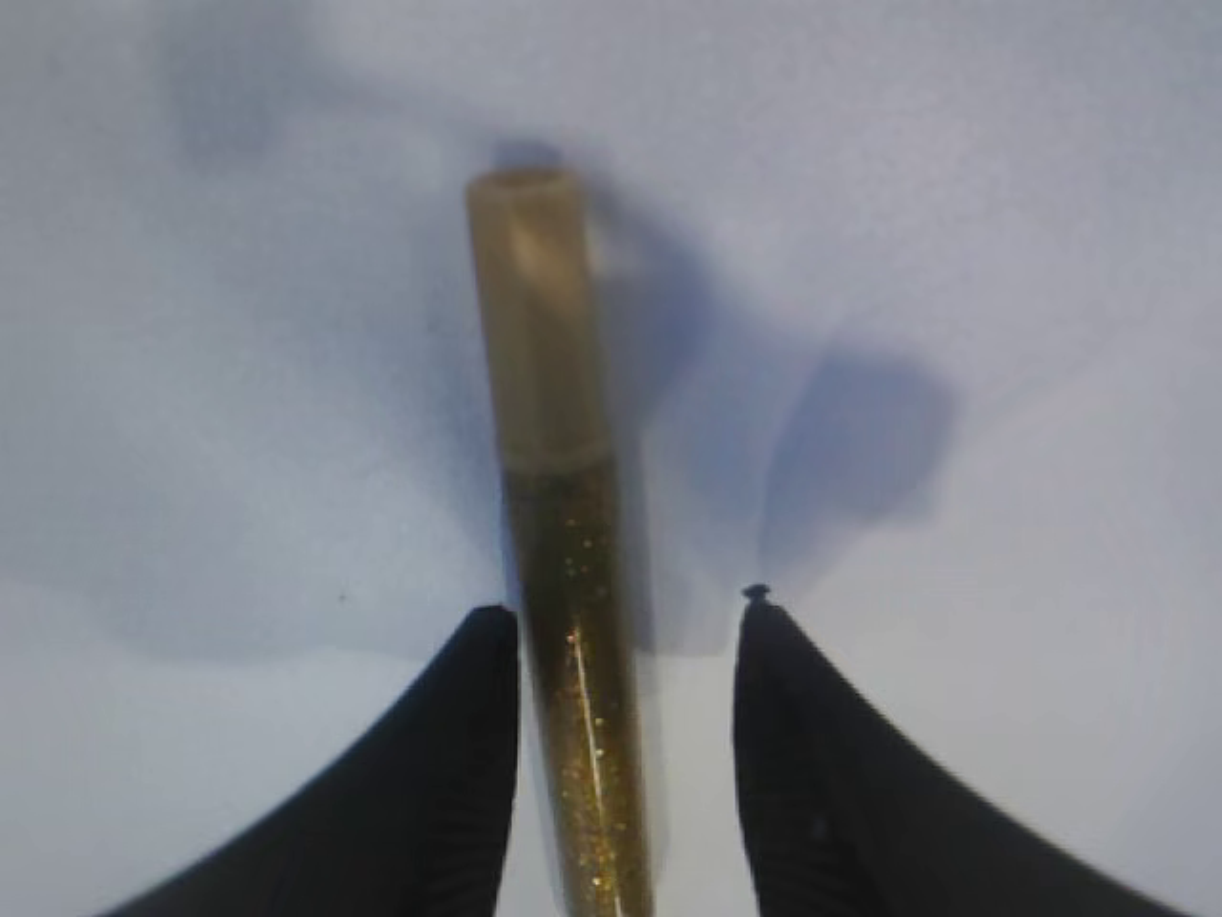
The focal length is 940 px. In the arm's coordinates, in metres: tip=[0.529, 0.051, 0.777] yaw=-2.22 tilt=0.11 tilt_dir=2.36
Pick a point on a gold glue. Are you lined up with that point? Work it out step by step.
Gold glue: pixel (558, 575)
Spot straight below the gripper: (629, 674)
Gap right in the picture ≈ -0.009 m
Gap up in the picture ≈ 0.016 m
Picture right, in the arm's axes = (cos(yaw), sin(yaw)) = (cos(-2.22), sin(-2.22)) = (-0.605, -0.797)
Picture up, in the arm's axes = (-sin(yaw), cos(yaw)) = (0.797, -0.605)
Move = gap right × picture right + gap up × picture up = -0.009 × (-0.605, -0.797) + 0.016 × (0.797, -0.605) = (0.018, -0.003) m
Goal = tip + move = (0.529, 0.051) + (0.018, -0.003) = (0.547, 0.048) m
Length of the move = √(0.018² + (-0.003)²) = 0.018 m
Lined up (within 0.02 m)? 0.018 < 0.02, so yes
